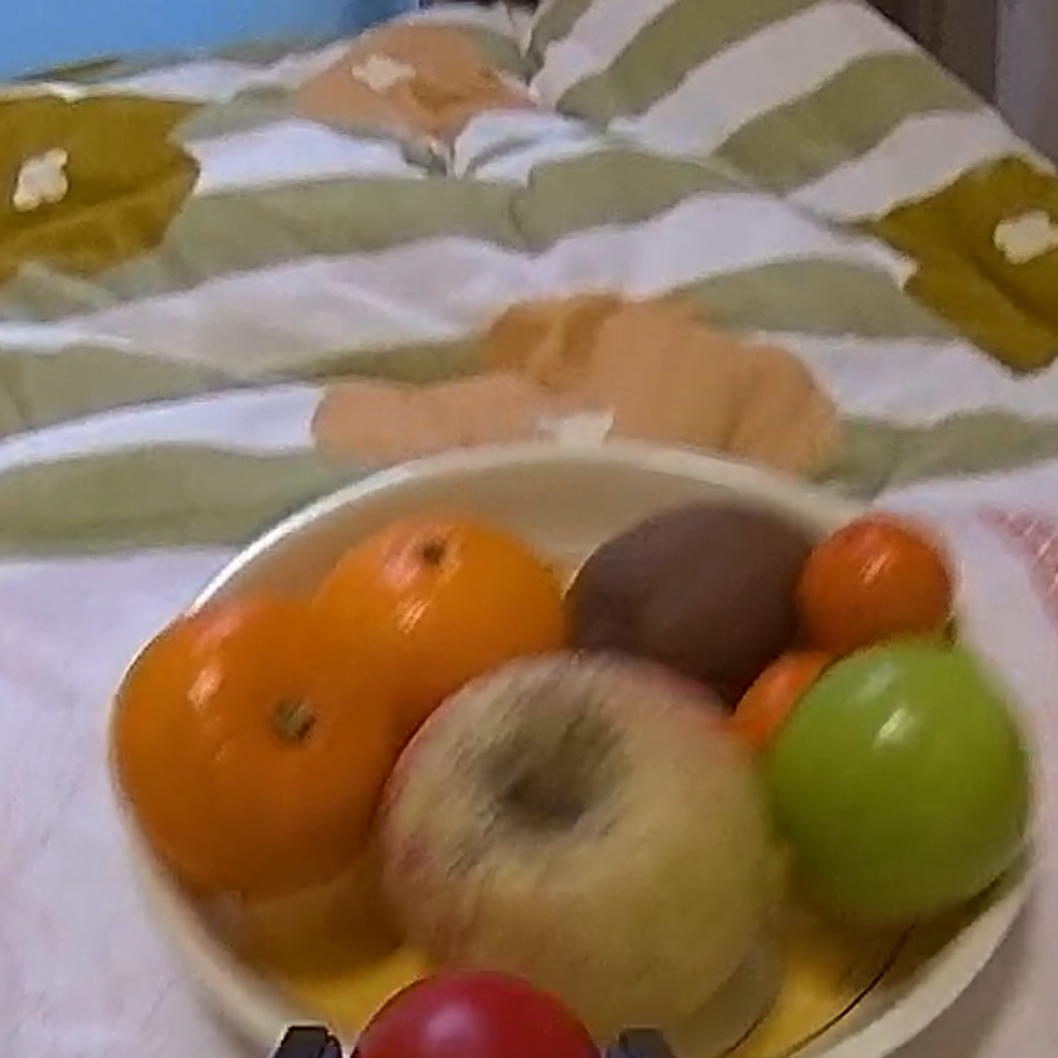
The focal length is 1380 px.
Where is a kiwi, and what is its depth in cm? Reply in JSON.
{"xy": [693, 601], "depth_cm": 31.2}
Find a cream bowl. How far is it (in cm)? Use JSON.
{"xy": [904, 1024], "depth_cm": 23.7}
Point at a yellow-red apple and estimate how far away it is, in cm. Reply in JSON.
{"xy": [583, 831], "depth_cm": 23.5}
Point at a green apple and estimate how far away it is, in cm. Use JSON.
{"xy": [895, 776], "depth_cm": 24.1}
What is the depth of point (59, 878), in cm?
31.1
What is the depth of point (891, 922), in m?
0.255
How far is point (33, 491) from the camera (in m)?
0.704
